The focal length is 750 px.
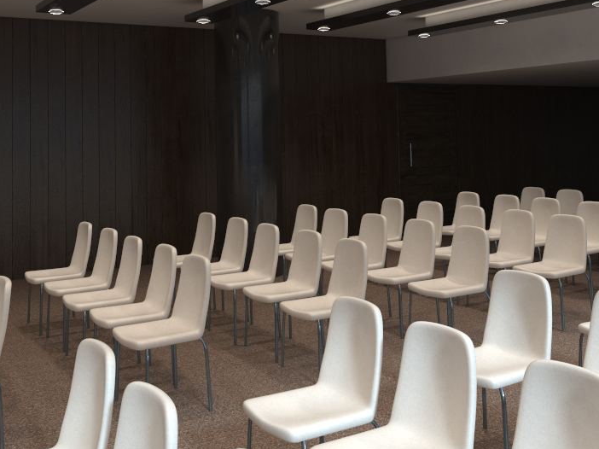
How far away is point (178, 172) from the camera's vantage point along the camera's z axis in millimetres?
10065

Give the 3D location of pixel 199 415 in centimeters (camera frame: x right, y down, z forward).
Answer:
(-60, 112, 474)

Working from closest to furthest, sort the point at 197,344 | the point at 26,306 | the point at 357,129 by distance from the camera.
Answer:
the point at 197,344 < the point at 26,306 < the point at 357,129

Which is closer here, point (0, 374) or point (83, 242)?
point (0, 374)

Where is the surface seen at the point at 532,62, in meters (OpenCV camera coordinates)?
(2.97, -2.05, 9.43)

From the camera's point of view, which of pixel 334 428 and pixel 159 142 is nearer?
pixel 334 428

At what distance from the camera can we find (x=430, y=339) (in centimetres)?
318

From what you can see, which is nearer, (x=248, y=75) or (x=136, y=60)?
(x=248, y=75)

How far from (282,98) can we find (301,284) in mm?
5254

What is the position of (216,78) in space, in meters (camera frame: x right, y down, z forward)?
(-1.00, -1.73, 8.81)

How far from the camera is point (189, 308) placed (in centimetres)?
500

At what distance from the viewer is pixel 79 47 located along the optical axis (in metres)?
9.15

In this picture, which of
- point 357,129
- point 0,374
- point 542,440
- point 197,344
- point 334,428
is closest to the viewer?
point 542,440

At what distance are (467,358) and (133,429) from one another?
4.12 feet

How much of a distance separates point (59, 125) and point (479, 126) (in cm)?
728

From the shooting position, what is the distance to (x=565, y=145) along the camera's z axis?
1427cm

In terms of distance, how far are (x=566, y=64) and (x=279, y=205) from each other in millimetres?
3973

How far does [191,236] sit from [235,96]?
8.01 ft

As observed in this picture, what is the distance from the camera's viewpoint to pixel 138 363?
18.9ft

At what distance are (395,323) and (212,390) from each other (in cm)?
217

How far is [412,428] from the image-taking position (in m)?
3.21

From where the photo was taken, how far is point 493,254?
7.43 meters

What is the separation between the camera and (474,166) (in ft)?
42.8
